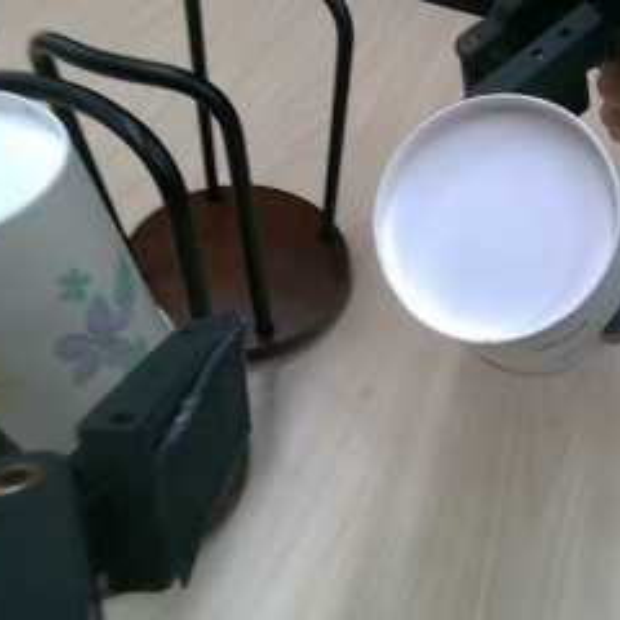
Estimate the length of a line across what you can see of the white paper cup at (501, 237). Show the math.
Actual size ~ 5.1 cm
Edge pixels: (448, 335), (571, 113)
Size in the image = sqrt((571 - 448)**2 + (335 - 113)**2) = 254 px
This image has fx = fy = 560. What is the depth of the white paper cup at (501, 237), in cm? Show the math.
Depth = focal length * actual size / size in the image = 560 * 5.1 / 254 = 11.2 cm
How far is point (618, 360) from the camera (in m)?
0.268
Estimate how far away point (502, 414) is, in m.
0.244
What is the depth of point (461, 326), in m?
0.120
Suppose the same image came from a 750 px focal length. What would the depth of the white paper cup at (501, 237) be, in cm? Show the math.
Depth = focal length * actual size / size in the image = 750 * 5.1 / 254 = 15.1 cm
